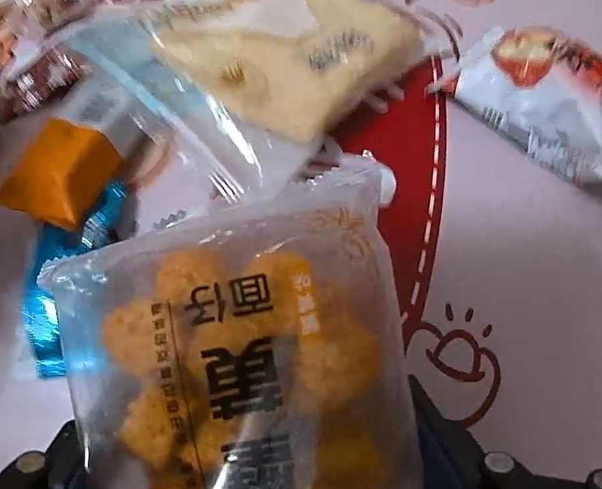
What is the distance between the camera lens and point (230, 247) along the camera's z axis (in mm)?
97

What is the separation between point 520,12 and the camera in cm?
22.7

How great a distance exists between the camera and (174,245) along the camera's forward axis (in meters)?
0.099

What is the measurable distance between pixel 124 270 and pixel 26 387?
0.300 ft

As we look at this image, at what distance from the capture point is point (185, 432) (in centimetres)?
7.8

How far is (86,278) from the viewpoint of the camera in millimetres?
96

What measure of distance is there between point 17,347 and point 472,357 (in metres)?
0.186

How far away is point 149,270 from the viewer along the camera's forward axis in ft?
0.313

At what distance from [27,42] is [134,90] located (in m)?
0.163

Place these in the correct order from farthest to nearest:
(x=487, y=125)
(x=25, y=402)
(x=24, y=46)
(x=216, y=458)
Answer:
(x=24, y=46), (x=487, y=125), (x=25, y=402), (x=216, y=458)

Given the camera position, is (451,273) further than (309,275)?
Yes

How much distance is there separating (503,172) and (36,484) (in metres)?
0.204

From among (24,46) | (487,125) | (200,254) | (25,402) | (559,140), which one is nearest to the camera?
(200,254)

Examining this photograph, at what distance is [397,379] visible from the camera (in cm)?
8.7

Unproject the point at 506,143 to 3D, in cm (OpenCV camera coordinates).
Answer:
(10.2, -5.1, 17.9)

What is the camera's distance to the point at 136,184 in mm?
167

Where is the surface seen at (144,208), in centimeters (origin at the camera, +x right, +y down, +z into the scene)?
(-6.6, -1.6, 16.3)

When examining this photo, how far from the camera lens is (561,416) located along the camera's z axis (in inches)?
5.15

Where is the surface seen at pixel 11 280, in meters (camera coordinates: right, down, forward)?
(-0.130, 0.014, 0.150)

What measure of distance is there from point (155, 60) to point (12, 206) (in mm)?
87

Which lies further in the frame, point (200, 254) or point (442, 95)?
point (442, 95)

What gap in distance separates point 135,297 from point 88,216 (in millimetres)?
70

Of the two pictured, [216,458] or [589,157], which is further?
[589,157]
